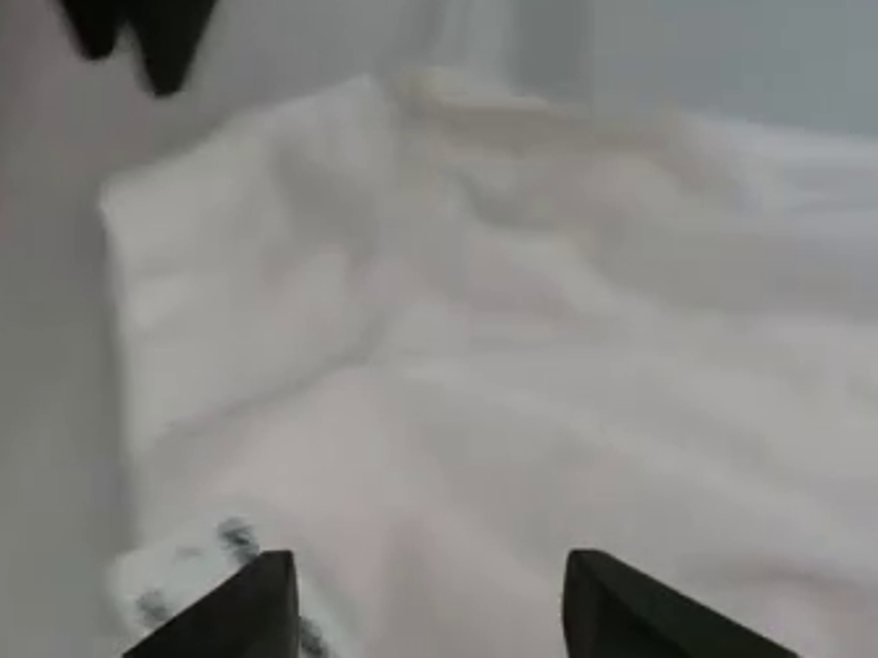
Query: In which direction and by how much should the end effector translate sideways to align with the white label, in m? Reply in plain English.
Result: 0.051 m left, roughly.
Query: Tell me the horizontal and vertical moves to align the end effector with the white garment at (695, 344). (Unit: m) Reply in plain English.
Result: Move the gripper 0.067 m right and 0.012 m up.
Query: Estimate depth: the white garment. (Unit: m) Reply in plain English.
Result: The white garment sits about 0.190 m away.
Query: Depth to the white label, please. (Unit: m) Reply in plain English.
Result: The camera is 0.193 m from the white label.
